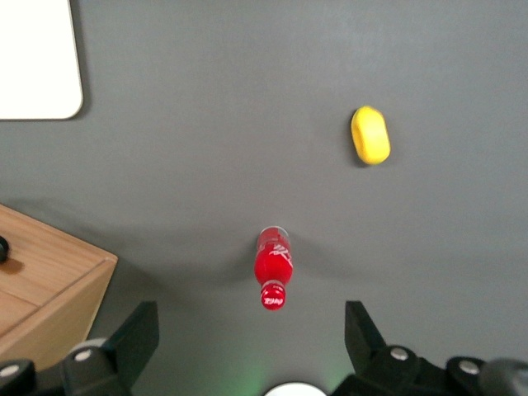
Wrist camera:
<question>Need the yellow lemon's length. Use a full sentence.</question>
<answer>The object referred to as the yellow lemon is roughly 3.4 in long.</answer>
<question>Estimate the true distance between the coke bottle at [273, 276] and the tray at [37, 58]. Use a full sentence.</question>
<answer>From the coke bottle to the tray it is 18.3 in.</answer>
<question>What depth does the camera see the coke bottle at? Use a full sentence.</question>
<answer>The depth at the coke bottle is 15.6 in.</answer>
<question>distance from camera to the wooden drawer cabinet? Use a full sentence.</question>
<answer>The camera sees the wooden drawer cabinet at a depth of 16.7 in.</answer>
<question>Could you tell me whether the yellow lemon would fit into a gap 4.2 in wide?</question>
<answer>yes</answer>
